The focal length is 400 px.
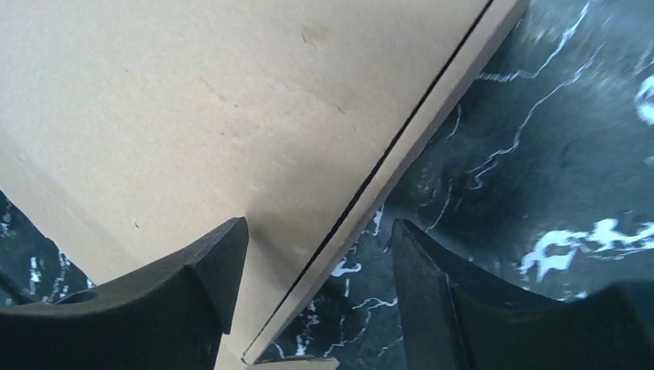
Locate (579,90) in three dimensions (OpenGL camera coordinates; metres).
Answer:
(0.098, 0.037, -0.149)

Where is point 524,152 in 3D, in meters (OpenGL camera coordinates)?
(0.083, 0.014, -0.164)

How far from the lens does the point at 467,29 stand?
107mm

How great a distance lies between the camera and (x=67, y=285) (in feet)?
1.136

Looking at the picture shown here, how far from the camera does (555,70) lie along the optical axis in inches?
5.95

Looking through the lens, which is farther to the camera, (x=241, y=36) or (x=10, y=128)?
(x=10, y=128)

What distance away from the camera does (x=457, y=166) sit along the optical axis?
177 mm

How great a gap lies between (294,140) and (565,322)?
108 mm

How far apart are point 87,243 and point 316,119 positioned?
0.508 ft

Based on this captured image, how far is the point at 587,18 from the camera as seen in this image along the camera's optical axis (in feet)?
0.467

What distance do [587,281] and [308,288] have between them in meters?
0.119

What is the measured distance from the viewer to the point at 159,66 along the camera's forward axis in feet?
0.513

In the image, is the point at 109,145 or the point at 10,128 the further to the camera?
the point at 10,128

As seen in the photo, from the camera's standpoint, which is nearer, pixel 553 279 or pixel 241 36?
pixel 241 36

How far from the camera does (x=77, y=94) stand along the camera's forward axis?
181 millimetres

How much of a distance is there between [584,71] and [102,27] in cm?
19.3

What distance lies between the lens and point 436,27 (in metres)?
0.110

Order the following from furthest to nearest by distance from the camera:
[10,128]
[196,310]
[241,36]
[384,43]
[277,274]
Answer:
1. [10,128]
2. [277,274]
3. [241,36]
4. [384,43]
5. [196,310]

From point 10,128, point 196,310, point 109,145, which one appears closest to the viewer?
point 196,310

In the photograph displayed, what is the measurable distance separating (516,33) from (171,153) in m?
0.148

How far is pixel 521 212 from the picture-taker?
0.170 meters

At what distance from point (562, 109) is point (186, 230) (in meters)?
0.164

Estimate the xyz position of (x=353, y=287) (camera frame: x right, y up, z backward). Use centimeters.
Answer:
(1.5, -5.7, -21.9)
